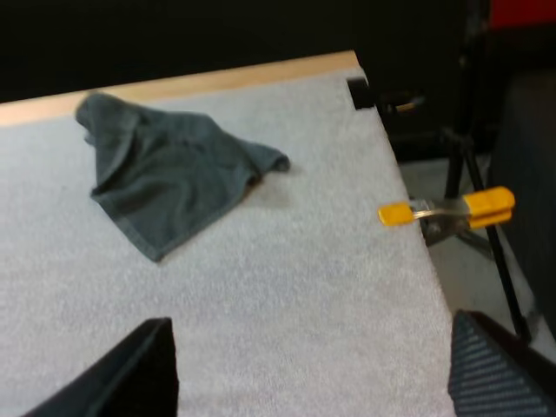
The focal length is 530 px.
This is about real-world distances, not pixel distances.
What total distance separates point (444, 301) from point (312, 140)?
27.2cm

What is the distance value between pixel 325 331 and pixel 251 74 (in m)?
0.442

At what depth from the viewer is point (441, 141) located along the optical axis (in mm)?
1295

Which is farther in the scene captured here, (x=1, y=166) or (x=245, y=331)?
(x=1, y=166)

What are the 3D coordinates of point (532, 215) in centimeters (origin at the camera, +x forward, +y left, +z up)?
(110.5, -51.5, 0.3)

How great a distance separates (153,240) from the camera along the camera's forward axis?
580 millimetres

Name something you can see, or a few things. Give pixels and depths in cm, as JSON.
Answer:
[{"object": "crumpled towel", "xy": [168, 169], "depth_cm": 64.7}, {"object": "orange clamp", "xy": [447, 209], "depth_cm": 58.6}]

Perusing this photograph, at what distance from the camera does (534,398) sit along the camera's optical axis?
0.082 m

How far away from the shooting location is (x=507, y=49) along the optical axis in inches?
53.66

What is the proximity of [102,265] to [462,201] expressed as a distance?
15.85 inches

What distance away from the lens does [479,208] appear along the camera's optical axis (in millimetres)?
597

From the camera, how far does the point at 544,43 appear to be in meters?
1.363

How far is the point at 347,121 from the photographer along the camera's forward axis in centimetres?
69.2

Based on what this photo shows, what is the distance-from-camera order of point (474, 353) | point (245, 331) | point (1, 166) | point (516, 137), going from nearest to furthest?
point (474, 353) → point (245, 331) → point (1, 166) → point (516, 137)

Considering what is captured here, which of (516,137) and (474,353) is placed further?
(516,137)

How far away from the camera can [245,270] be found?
21.54 inches

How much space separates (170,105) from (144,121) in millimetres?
75

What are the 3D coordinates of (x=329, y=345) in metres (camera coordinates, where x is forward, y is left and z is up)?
(0.484, -0.041, -0.118)
